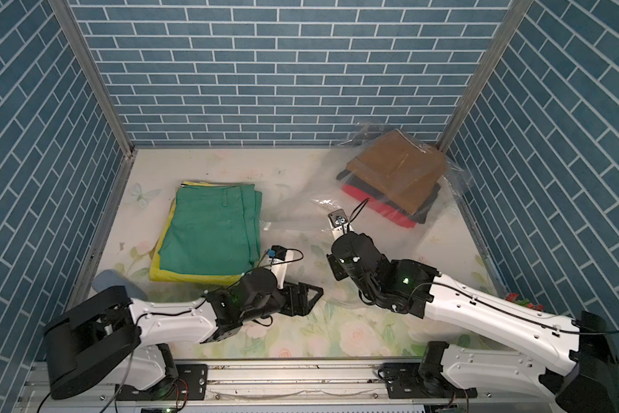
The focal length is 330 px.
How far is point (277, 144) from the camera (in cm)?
126.3
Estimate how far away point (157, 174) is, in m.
1.15
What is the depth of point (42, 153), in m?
0.81
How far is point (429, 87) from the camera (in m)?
1.08
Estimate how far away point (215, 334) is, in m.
0.61
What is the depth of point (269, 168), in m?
1.18
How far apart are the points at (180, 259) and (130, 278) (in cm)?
18.0
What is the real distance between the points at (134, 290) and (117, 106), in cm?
61.3
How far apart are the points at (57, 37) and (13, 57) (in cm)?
19.0
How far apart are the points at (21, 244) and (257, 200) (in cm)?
57.1
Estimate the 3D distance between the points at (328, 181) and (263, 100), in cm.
35.4
